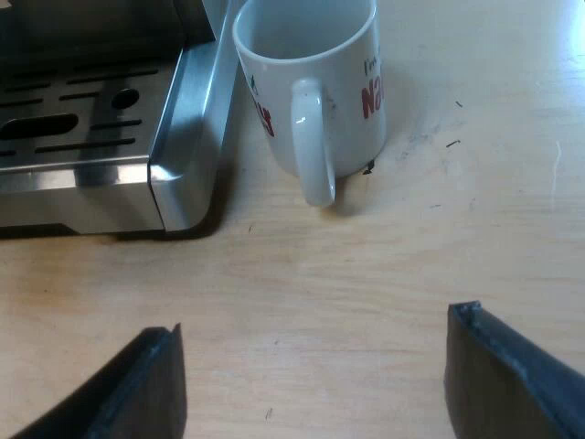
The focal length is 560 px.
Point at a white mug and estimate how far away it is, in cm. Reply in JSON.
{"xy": [315, 82], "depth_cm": 29.5}
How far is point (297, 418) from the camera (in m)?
0.28
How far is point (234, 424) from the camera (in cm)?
28.1
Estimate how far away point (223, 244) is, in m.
0.35
